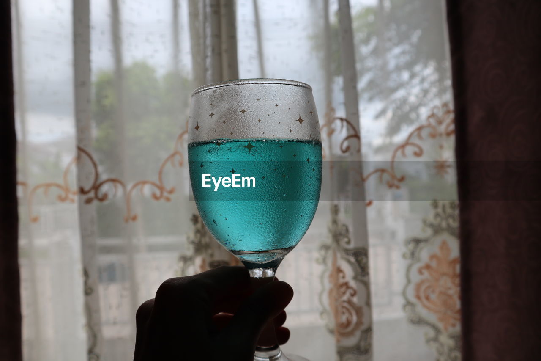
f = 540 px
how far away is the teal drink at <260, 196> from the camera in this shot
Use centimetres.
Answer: about 31.3 cm
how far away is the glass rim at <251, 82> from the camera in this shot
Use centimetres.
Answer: about 31.6 cm
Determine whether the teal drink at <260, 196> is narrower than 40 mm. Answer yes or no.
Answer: no
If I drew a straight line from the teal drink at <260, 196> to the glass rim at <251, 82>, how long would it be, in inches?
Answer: about 2.6 in
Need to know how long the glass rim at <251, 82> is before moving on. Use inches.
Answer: about 2.8 in
